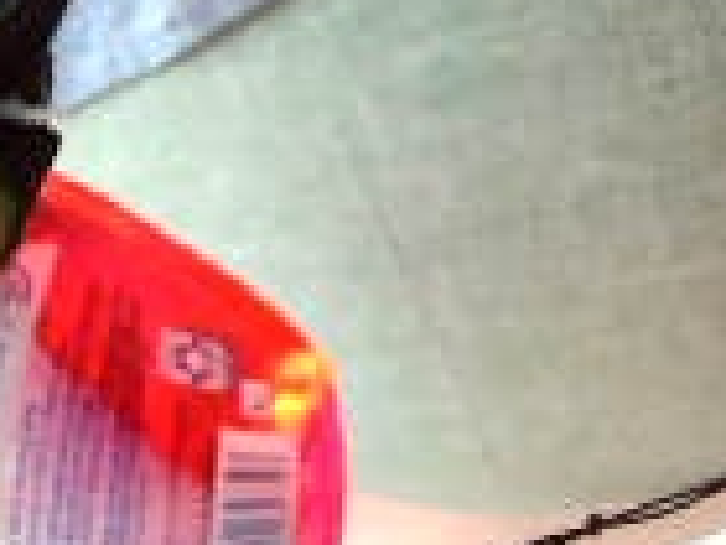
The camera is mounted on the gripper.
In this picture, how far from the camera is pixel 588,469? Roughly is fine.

It's about 19 centimetres away.

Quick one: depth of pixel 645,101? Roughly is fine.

Maybe 8 centimetres.

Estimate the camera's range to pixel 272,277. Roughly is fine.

16 centimetres.

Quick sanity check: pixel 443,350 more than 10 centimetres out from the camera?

Yes.

